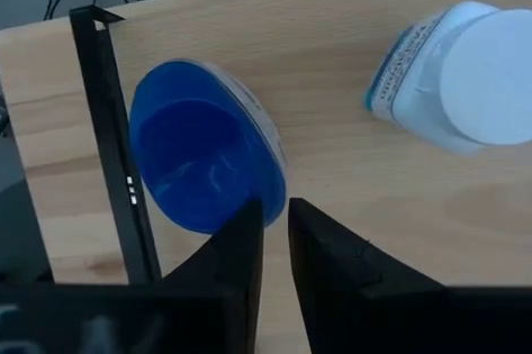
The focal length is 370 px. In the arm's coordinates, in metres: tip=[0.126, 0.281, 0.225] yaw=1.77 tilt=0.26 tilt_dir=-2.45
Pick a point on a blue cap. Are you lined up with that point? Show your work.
Blue cap: at (255, 191)
Going straight down, the gripper lands at: (286, 169)
Error right in the picture ≈ -0.008 m
Error up in the picture ≈ 0.008 m (measured in the arm's xy plane; from this camera angle, the point appears below the landing spot)
Picture right, in the arm's axes = (cos(yaw), sin(yaw)) = (cos(1.77), sin(1.77)) = (-0.198, 0.980)
Picture up, in the arm's axes = (-sin(yaw), cos(yaw)) = (-0.980, -0.198)
Move = error right · picture right + error up · picture up = -0.008 · (-0.198, 0.980) + 0.008 · (-0.980, -0.198) = (-0.006, -0.009) m
Goal = tip + move = (0.126, 0.281) + (-0.006, -0.009) = (0.120, 0.272) m
Distance to move = √((-0.006)² + (-0.009)²) = 0.011 m
Lined up (within 0.02 m)? 0.011 < 0.02, so yes
